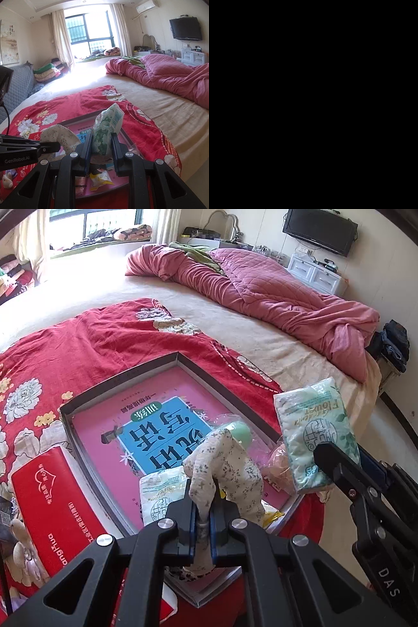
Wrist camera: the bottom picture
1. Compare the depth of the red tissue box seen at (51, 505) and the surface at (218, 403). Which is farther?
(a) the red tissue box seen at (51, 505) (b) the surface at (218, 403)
(b)
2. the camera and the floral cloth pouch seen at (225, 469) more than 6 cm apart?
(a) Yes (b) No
(a)
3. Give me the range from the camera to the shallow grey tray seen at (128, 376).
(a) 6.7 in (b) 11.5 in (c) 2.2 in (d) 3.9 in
(b)
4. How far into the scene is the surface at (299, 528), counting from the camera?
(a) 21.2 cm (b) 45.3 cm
(a)
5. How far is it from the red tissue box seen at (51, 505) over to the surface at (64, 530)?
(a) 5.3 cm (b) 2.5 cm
(b)
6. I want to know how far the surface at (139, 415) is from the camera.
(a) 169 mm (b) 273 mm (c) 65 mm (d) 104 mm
(b)
